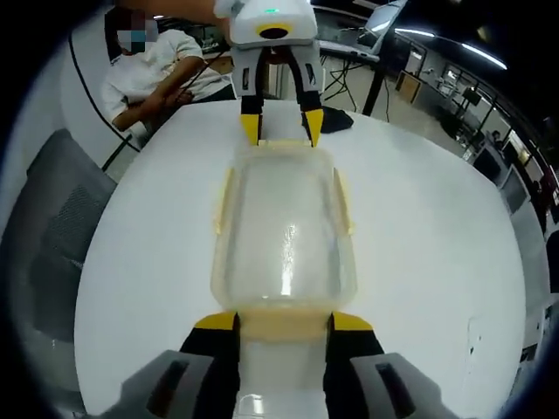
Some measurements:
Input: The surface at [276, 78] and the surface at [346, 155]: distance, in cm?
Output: 150.5 centimetres
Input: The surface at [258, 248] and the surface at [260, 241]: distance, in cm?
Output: 0.6 centimetres
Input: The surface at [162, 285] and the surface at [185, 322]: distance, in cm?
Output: 4.6 centimetres
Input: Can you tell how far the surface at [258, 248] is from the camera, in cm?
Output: 14.9 centimetres
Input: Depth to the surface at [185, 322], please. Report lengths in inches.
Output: 5.4 inches
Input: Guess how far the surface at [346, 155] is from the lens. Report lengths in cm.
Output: 25.9 centimetres
